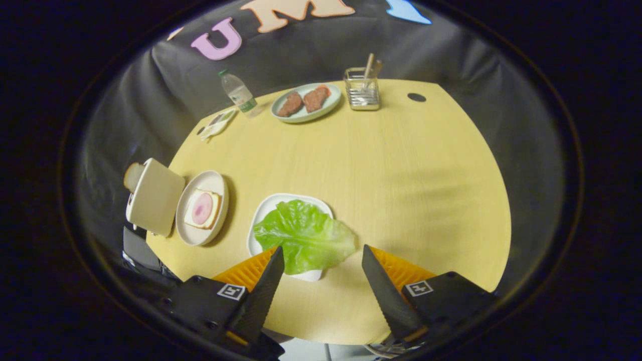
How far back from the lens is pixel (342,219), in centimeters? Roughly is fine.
25 centimeters

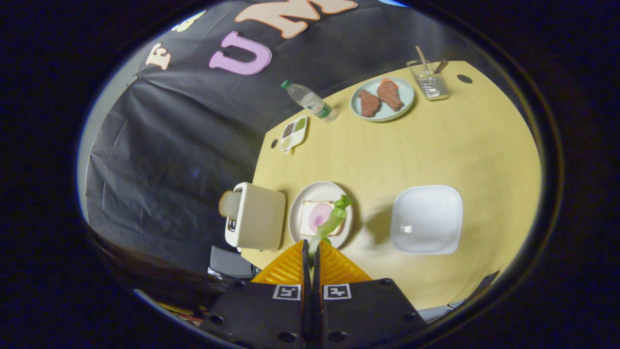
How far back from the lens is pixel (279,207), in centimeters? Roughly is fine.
50 centimeters

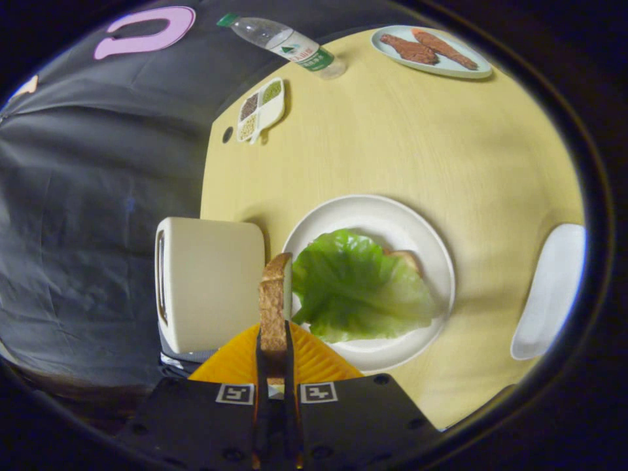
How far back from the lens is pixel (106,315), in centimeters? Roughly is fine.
48 centimeters

